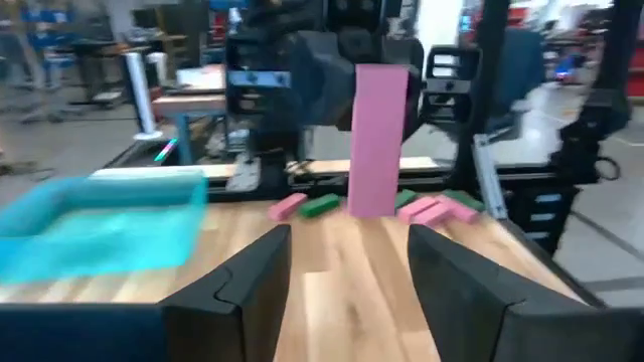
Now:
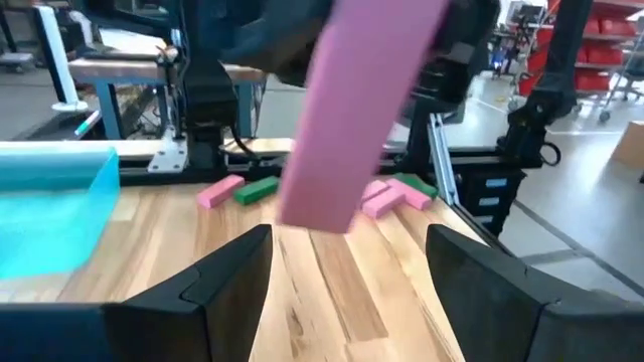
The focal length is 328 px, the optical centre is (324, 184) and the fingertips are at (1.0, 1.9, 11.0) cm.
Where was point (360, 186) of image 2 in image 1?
[401, 200]
